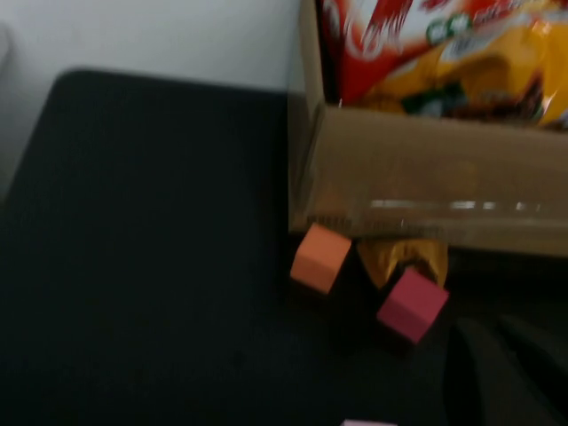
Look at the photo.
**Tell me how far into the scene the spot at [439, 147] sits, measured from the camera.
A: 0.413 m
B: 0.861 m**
A

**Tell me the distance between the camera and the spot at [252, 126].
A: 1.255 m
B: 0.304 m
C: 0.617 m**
C

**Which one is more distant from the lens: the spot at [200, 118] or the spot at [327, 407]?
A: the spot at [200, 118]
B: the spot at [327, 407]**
A

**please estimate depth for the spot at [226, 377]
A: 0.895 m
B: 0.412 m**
B

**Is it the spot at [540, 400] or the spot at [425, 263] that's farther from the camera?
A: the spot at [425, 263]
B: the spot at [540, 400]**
A

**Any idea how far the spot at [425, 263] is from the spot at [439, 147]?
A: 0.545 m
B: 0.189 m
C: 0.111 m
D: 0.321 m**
C

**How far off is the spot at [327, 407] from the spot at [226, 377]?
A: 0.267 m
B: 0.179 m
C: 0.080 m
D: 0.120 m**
C

